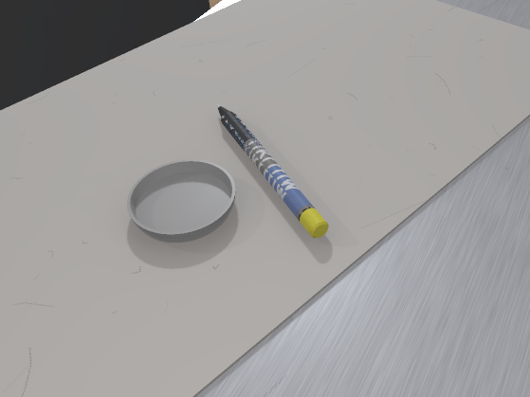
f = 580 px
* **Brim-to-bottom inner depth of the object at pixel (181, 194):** 7 mm
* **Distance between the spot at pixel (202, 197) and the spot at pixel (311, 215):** 63 mm
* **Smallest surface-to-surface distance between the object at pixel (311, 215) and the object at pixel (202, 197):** 17 mm
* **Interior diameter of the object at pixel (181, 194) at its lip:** 54 mm
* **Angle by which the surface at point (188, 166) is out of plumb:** 15°
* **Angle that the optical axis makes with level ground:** 43°
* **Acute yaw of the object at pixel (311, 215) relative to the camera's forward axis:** 22°
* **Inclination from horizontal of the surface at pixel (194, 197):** 0°
